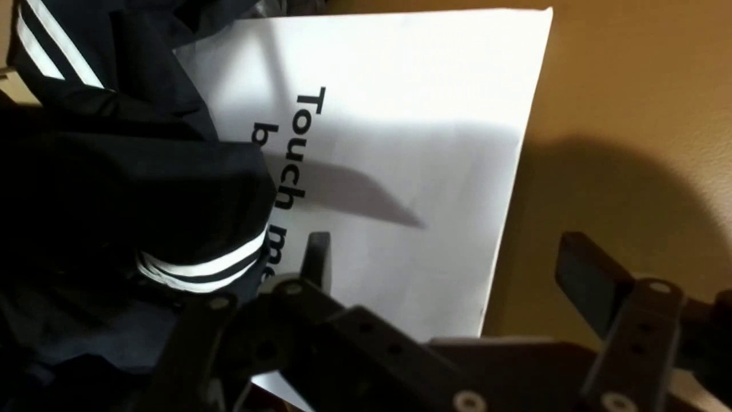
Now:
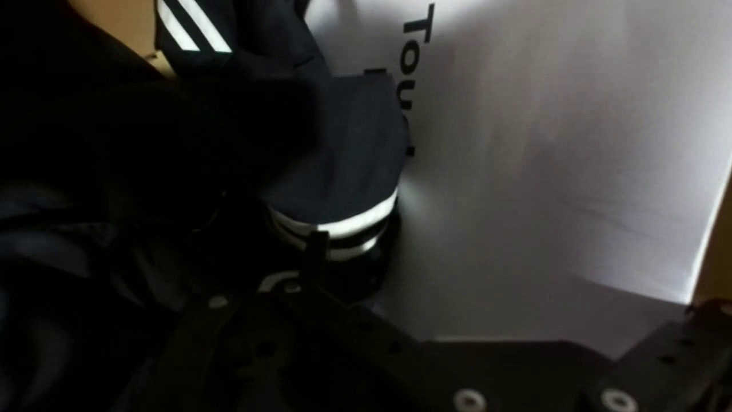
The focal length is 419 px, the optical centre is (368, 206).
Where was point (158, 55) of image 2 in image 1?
[10, 75]
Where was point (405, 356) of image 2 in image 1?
on the gripper
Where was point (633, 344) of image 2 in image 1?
on the gripper
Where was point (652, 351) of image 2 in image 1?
on the gripper
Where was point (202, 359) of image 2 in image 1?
on the gripper
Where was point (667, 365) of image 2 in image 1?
on the gripper
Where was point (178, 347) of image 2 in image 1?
on the gripper
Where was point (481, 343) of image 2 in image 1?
on the gripper
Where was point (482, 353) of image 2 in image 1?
on the gripper
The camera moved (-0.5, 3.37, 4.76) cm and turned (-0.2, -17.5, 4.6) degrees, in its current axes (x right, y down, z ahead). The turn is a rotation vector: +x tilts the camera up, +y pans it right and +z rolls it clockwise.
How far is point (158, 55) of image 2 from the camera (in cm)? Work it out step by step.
Match in image 1: (10, 75)
Lens distortion: small
Corrected for the turn = (10, 75) rotated by (0.2, 17.5, -4.6) degrees = (183, 116)
Disparity in y = 116 - 55 = 61 px
Pixels from centre = 116 - 206 = -90 px
Depth = (focal length · move down - pixels from centre · move ahead) / disparity = (419 · 3.37 - (-90) · 4.76) / 61 = (1412.03 - (-428.4)) / 61 = 1840.43 / 61 = 30.2 cm
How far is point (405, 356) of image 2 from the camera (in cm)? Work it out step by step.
Match in image 1: it moves with the camera, so can't triangulate
Depth ≈ 8.2 cm
